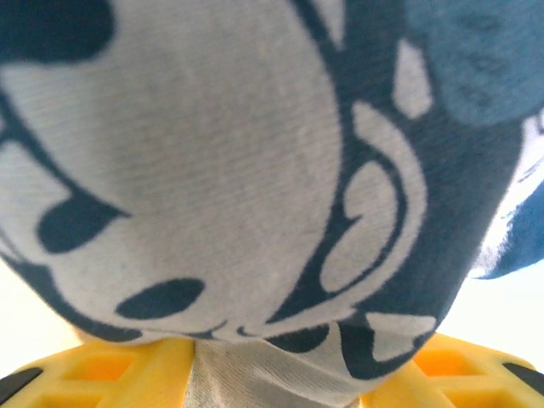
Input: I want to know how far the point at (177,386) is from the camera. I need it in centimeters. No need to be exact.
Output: 8
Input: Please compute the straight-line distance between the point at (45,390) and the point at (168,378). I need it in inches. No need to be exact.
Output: 1
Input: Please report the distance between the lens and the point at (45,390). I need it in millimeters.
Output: 57
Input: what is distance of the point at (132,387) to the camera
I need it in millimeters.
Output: 59
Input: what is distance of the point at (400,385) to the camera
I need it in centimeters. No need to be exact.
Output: 6
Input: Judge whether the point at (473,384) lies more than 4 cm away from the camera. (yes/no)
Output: Yes
